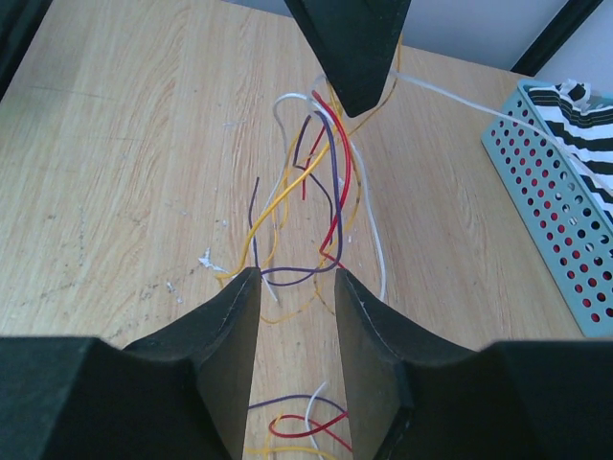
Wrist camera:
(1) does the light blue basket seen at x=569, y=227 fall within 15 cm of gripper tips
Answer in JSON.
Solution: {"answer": false}
